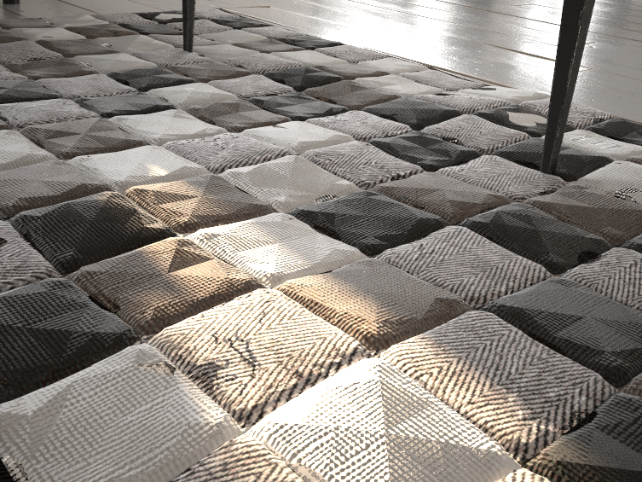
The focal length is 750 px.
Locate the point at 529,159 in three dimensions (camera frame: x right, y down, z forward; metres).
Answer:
(0.23, -0.09, 0.83)

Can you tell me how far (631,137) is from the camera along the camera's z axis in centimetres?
95

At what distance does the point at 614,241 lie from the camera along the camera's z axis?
26.1 inches

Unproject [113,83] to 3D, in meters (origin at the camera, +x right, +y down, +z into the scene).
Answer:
(-0.29, -0.22, 1.04)

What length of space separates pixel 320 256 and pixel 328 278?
4cm

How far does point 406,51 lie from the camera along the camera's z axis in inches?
57.2

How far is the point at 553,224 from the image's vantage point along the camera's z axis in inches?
26.5

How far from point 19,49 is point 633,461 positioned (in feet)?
3.48

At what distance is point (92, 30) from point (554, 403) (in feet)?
3.74

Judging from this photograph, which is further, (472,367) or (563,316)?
(563,316)

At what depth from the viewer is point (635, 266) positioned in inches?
24.1

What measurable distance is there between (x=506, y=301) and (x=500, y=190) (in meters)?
0.23

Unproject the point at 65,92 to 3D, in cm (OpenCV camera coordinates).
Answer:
(-33, -19, 97)

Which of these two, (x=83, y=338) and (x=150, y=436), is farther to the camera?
(x=83, y=338)

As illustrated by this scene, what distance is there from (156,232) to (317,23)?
121cm

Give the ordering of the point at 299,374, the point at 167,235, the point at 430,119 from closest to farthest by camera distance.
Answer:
the point at 299,374 → the point at 167,235 → the point at 430,119

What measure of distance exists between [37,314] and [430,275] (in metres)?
0.27

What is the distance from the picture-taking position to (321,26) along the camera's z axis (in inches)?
65.4

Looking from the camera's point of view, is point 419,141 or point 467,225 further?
point 419,141

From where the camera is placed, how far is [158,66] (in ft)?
3.69

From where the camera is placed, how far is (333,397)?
0.42 m

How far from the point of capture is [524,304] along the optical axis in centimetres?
54

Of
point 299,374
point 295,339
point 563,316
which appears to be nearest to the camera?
point 299,374
